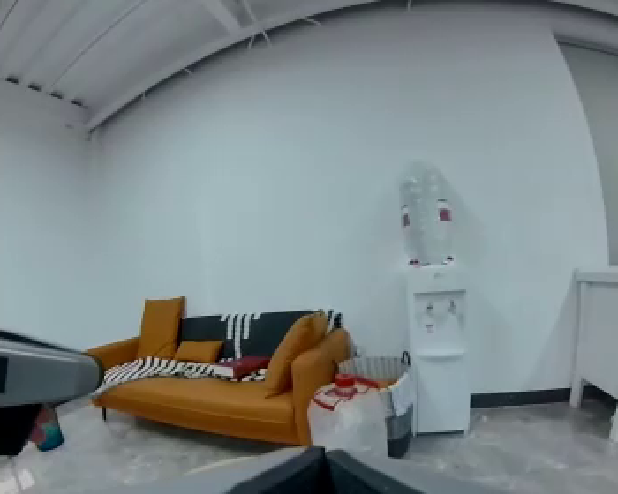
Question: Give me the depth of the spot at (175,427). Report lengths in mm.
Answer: 1317 millimetres

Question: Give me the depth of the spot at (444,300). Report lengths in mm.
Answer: 1121 millimetres

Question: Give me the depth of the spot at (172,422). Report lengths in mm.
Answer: 1078 millimetres

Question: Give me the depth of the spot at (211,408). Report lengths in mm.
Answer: 1001 millimetres

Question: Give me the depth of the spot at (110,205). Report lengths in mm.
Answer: 2385 millimetres

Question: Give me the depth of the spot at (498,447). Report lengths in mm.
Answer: 830 millimetres

